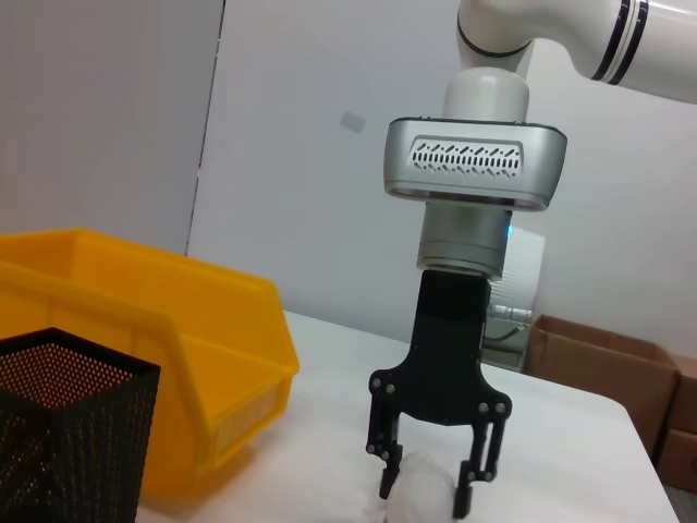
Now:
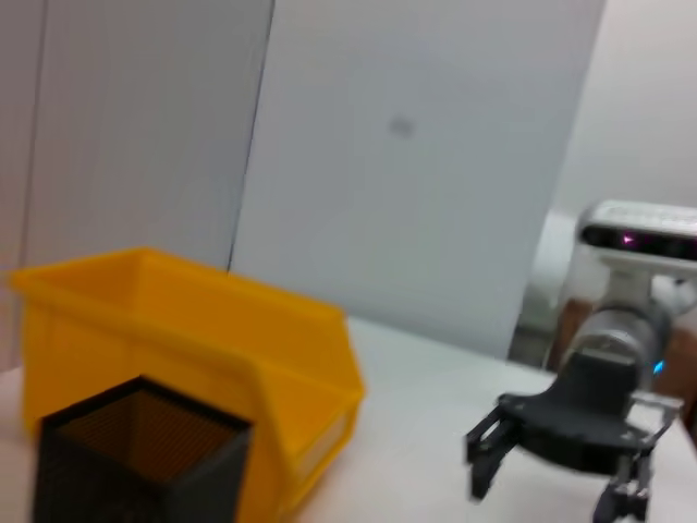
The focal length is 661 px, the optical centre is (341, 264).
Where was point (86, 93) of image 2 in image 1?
[24, 74]
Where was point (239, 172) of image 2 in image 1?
[191, 172]
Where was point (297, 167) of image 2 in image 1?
[250, 167]
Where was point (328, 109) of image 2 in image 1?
[280, 110]
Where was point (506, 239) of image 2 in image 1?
hidden
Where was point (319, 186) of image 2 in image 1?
[272, 186]
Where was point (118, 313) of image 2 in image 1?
[36, 274]
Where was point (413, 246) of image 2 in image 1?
[365, 245]
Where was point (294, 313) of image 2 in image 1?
[227, 288]
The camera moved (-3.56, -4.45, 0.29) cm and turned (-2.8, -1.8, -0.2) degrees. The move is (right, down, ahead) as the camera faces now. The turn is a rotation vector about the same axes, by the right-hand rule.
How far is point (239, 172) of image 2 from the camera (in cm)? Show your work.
Same point in image 1: (191, 172)
Lens distortion: small
With the camera's turn undone = (191, 172) rotated by (2.8, 1.8, 0.2) degrees = (212, 139)
Shift in y = 139 - 172 = -33 px
Pixels from centre = 139 - 264 = -125 px
Depth = (focal length * move down - pixels from centre * move ahead) / shift = (661 * (-4.45) - (-125) * 0.29) / (-33) = (-2941.45 - (-36.25)) / (-33) = -2905.2 / (-33) = 88.0 cm
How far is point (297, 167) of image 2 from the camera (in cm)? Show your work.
Same point in image 1: (250, 167)
Lens distortion: small
With the camera's turn undone = (250, 167) rotated by (2.8, 1.8, 0.2) degrees = (271, 134)
Shift in y = 134 - 167 = -33 px
Pixels from centre = 134 - 264 = -130 px
Depth = (focal length * move down - pixels from centre * move ahead) / shift = (661 * (-4.45) - (-130) * 0.29) / (-33) = (-2941.45 - (-37.7)) / (-33) = -2903.75 / (-33) = 88.0 cm
